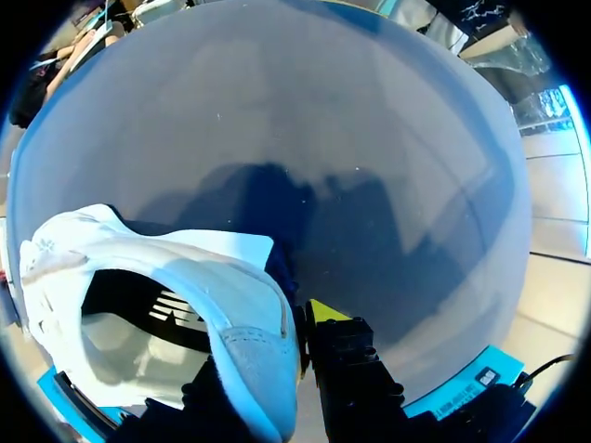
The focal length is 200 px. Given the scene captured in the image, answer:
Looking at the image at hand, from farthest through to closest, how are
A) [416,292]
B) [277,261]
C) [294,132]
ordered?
[416,292], [294,132], [277,261]

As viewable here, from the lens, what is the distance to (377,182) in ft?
0.492

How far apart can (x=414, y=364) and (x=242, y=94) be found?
1.157 feet

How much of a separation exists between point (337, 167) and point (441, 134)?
0.485 feet

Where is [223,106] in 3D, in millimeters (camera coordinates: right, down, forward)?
(-58, -93, 131)

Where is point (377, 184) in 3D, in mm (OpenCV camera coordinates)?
(68, -31, 150)

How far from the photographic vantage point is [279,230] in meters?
0.140

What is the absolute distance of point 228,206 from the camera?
0.135 meters

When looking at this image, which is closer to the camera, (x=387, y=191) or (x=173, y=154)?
(x=173, y=154)

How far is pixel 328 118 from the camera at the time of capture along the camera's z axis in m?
0.143

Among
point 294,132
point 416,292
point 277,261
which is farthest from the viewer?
point 416,292

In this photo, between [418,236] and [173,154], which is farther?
[418,236]

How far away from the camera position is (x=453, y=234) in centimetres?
16.6

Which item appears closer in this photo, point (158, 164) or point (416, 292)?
point (158, 164)

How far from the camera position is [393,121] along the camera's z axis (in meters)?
0.151

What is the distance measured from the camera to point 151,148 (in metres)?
0.124

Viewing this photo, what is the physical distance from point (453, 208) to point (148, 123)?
0.315m

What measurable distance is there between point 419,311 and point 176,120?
29.5 centimetres

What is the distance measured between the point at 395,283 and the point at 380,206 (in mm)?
72

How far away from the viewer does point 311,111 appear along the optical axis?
0.462 feet

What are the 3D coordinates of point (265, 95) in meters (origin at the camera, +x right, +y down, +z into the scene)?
(-0.024, -0.103, 0.135)

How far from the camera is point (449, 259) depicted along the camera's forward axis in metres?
0.166

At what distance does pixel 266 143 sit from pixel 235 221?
62mm
